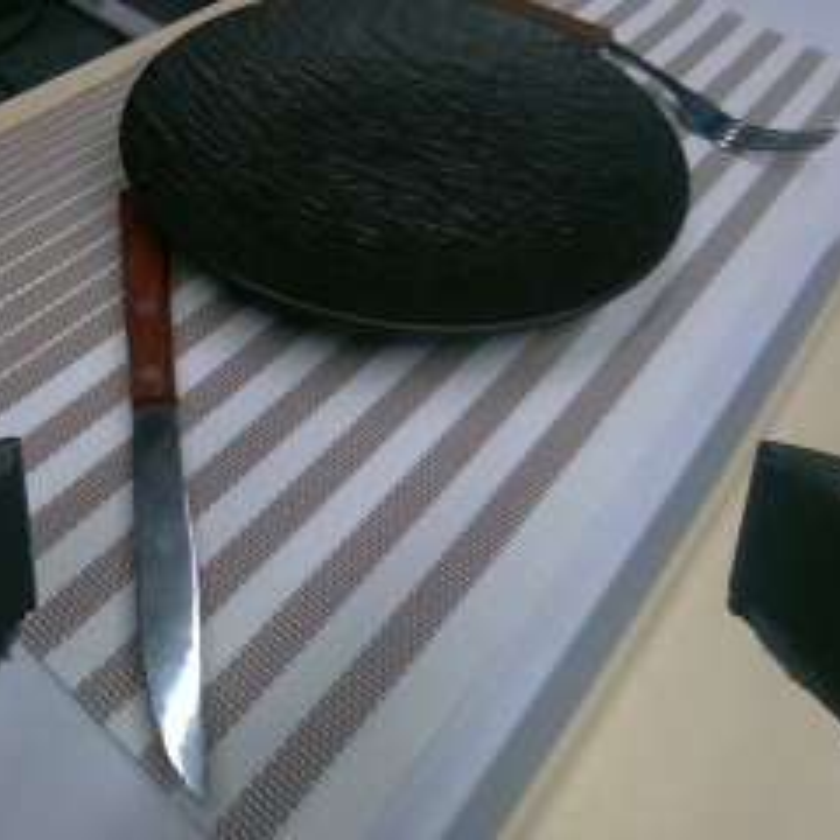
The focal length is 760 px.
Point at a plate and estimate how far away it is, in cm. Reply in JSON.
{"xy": [404, 166], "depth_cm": 29.1}
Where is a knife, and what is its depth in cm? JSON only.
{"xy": [169, 610], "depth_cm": 18.7}
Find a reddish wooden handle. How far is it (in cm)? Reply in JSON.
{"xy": [148, 285], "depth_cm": 24.5}
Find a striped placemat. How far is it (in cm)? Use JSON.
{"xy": [411, 463], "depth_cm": 22.2}
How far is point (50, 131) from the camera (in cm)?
31.3
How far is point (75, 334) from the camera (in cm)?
24.6
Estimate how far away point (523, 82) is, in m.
0.322
